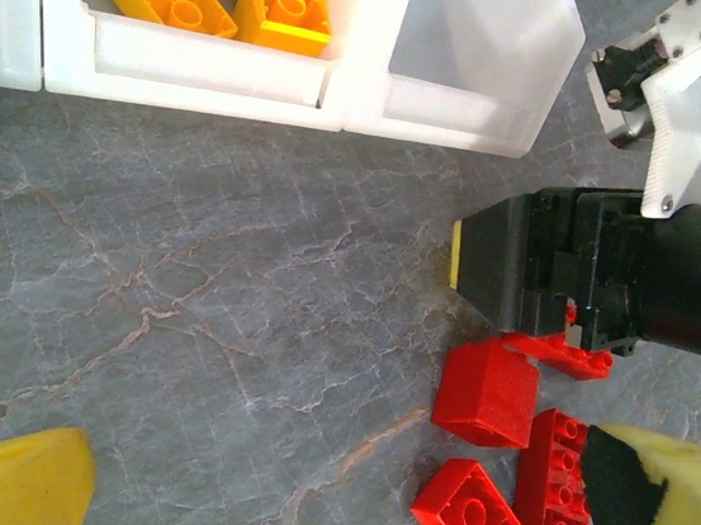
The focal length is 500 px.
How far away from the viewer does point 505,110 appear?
267 mm

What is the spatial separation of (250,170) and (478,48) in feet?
0.563

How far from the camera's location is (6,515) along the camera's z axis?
70 mm

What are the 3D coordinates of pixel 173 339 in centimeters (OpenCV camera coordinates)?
(-6.9, 3.0, 19.1)

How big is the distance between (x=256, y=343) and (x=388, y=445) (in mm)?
77

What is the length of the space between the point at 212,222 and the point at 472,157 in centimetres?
17.2

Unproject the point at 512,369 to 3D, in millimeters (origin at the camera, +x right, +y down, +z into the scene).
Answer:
(75, 50, 233)

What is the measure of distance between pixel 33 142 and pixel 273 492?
16.5 cm

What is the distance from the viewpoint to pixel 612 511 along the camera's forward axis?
3.37 inches

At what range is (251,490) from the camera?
0.190 m

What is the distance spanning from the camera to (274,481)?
19.5 cm

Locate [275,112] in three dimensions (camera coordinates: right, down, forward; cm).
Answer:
(-3.2, -6.3, 20.9)

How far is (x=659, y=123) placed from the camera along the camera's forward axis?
0.610ft

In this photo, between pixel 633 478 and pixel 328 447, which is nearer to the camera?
pixel 633 478

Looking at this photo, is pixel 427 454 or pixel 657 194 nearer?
pixel 657 194

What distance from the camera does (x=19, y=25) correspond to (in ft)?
0.500

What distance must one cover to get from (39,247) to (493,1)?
0.905ft

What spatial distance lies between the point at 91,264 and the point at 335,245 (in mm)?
108

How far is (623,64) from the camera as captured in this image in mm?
200

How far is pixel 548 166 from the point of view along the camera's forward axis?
347mm

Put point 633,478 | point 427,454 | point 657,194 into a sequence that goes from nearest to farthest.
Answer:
point 633,478 < point 657,194 < point 427,454

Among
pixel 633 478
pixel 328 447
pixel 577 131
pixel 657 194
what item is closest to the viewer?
pixel 633 478

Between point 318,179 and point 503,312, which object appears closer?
point 503,312
